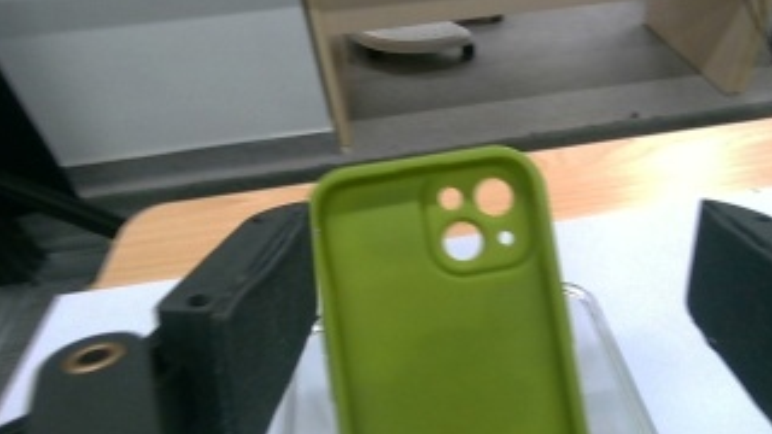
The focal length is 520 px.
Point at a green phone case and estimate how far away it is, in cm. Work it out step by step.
Pixel: (454, 377)
Edge pixels: (329, 349), (565, 314)
Apparent span = √((565 - 329)² + (349 - 314)²) = 239 px
Physical span ≈ 7.3 cm
Distance from the camera = focal length × physical span / apparent span = 520 × 7.3 / 239 = 15.9 cm
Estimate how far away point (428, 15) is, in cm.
131.1
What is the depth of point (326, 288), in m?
0.160
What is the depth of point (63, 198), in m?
1.123
